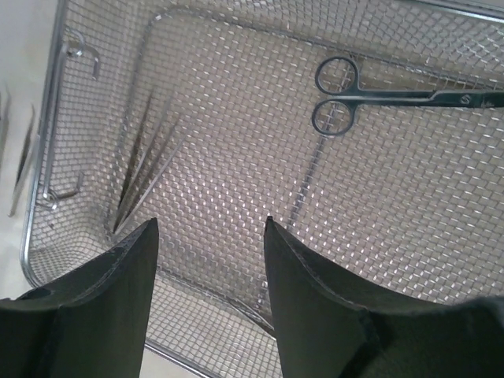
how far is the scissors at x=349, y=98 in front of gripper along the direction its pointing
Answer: ~10.9cm
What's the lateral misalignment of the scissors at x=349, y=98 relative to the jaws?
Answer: Right by 9.3cm
